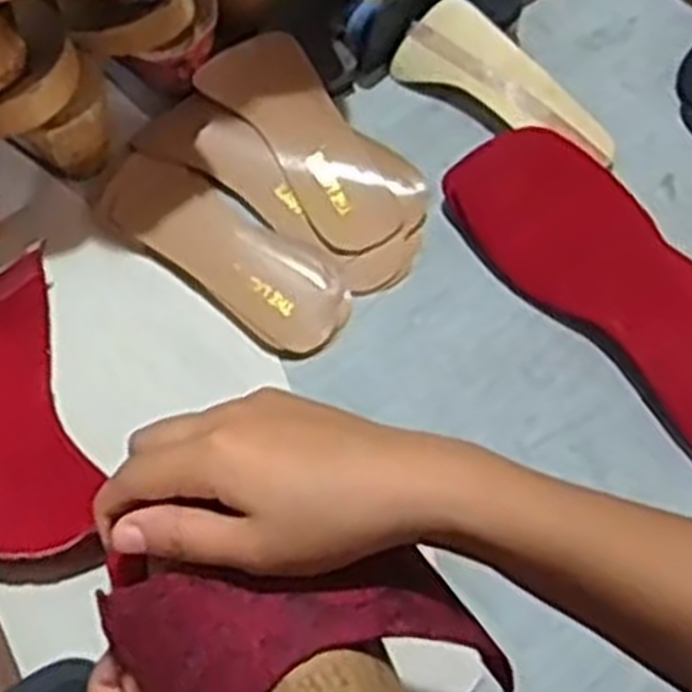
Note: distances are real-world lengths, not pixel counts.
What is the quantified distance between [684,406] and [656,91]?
9.05 inches

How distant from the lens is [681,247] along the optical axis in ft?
2.280

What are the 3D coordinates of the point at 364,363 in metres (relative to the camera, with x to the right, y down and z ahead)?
(0.010, 0.010, 0.641)

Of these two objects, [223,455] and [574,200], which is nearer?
[223,455]

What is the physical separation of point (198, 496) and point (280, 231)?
30.8 centimetres

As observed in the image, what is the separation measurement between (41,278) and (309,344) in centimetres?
15.9

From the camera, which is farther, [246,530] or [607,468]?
[607,468]

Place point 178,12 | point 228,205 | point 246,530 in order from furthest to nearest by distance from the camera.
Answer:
point 228,205 → point 178,12 → point 246,530

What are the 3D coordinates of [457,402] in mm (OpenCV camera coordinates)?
(62, 31, 634)

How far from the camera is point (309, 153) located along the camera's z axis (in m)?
0.705

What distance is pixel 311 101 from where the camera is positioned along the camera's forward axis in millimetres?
699

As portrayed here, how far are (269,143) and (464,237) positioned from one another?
13.6 cm

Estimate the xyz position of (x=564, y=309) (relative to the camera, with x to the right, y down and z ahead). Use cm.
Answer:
(12.5, -2.1, 65.5)

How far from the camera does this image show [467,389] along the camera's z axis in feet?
2.098

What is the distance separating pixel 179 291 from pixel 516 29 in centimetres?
29.3

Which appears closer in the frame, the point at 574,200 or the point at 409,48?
the point at 574,200

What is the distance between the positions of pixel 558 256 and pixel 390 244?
0.332 feet

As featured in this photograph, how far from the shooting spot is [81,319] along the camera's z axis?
0.645 meters

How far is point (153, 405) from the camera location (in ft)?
2.043

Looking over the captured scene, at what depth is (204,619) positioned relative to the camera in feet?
1.328

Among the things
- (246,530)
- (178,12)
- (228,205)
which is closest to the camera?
(246,530)

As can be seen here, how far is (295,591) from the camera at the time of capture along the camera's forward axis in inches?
16.03

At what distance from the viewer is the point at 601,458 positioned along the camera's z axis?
0.636 metres
